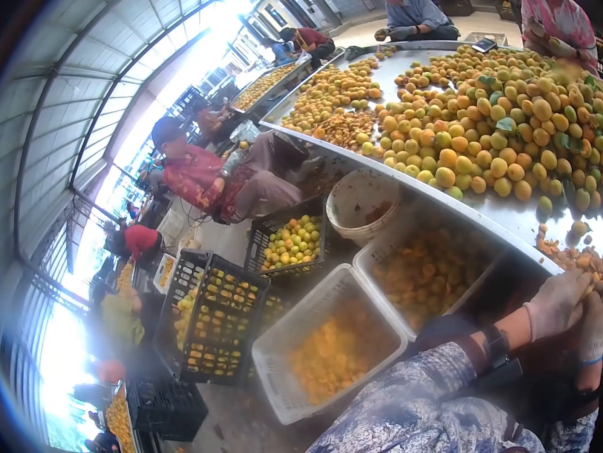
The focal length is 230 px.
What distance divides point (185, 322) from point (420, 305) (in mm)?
908

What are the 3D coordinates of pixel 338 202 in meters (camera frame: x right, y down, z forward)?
(0.144, -0.096, 0.907)

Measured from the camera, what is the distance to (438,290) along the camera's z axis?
23.98 inches

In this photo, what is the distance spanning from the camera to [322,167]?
5.042ft

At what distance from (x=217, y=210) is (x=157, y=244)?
164.9 centimetres

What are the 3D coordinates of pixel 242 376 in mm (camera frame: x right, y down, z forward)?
(-250, 589, 763)

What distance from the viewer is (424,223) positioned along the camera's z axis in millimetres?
768

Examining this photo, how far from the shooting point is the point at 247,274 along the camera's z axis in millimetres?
853

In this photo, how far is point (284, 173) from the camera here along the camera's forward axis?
5.971ft

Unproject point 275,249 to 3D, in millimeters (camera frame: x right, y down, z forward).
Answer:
(-134, 115, 1182)

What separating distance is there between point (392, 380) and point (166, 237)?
3.33 metres

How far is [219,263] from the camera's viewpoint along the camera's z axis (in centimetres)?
75.3

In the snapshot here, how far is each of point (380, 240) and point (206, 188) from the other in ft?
2.96

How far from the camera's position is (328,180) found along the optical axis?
1454 millimetres

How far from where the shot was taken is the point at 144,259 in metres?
2.37

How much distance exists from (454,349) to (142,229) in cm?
281.6

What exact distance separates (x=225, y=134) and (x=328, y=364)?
2634mm

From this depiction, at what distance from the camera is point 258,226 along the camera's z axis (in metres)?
1.23
